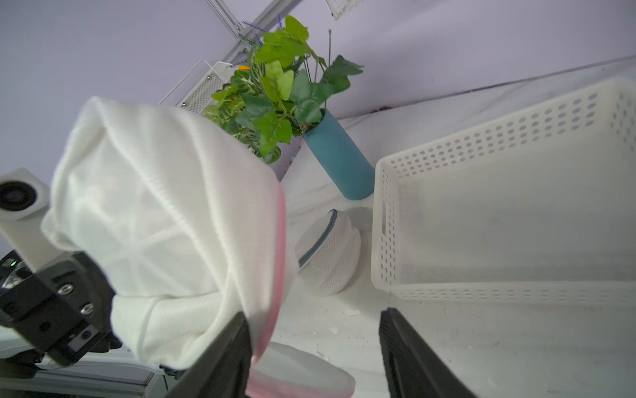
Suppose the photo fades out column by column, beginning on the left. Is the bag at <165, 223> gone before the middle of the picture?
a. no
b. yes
b.
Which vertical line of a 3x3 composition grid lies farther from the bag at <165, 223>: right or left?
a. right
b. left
a.
